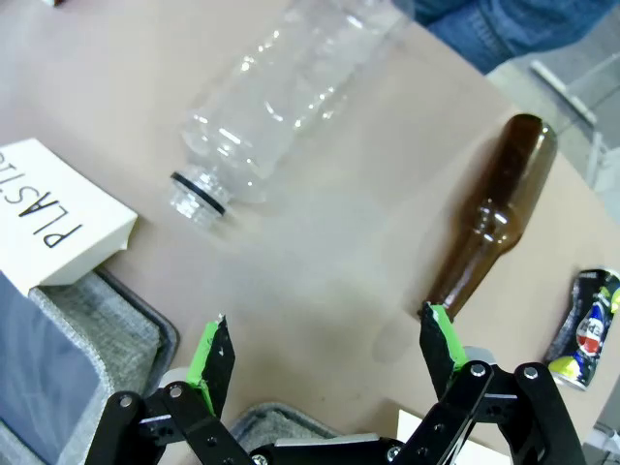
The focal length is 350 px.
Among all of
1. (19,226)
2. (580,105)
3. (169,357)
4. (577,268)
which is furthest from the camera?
(580,105)

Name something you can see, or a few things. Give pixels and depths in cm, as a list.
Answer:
- dark can (583,330): 23.6 cm
- brown bottle (494,218): 22.5 cm

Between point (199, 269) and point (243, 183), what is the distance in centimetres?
7.5

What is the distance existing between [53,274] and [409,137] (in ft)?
0.879

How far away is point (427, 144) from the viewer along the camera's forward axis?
275 mm

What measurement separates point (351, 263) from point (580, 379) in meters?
0.229

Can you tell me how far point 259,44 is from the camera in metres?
0.266

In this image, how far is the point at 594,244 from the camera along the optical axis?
292 mm

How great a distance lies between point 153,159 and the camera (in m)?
0.247

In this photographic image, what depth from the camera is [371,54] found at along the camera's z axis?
0.278 m

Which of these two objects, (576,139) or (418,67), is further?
(576,139)

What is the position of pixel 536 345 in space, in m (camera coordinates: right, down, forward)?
(0.210, 0.098, 0.272)

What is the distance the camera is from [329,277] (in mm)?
255

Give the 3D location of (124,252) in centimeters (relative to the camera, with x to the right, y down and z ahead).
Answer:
(-13.8, 1.0, 23.8)

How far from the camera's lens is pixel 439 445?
6.7 cm

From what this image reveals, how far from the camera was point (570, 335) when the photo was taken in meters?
0.252

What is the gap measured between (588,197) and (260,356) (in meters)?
0.366

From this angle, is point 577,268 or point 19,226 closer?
point 19,226
